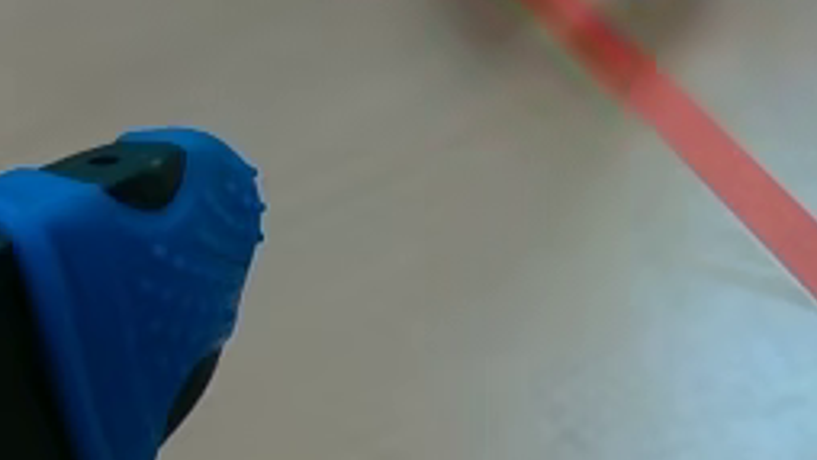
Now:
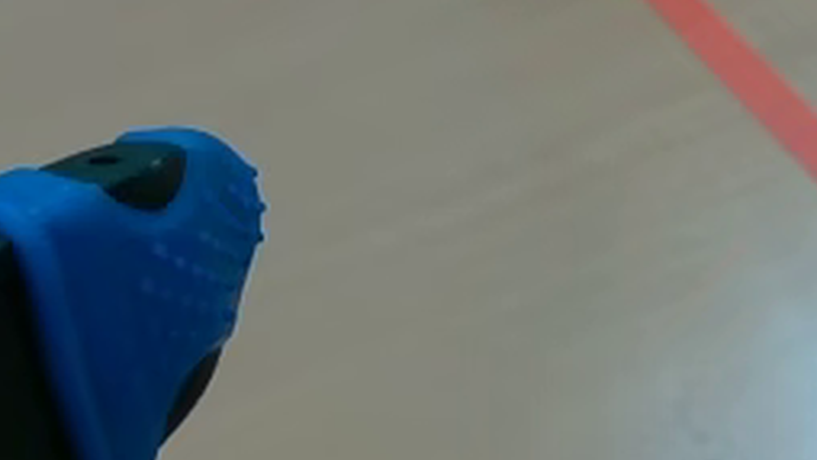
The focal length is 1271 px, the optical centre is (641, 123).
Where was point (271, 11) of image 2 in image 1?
out of view
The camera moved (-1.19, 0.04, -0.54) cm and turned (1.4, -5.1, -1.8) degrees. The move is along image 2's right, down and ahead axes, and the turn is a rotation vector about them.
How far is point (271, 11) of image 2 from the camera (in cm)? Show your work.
In image 1: out of view, so can't triangulate
Depth by eye ≈ 55.1 cm
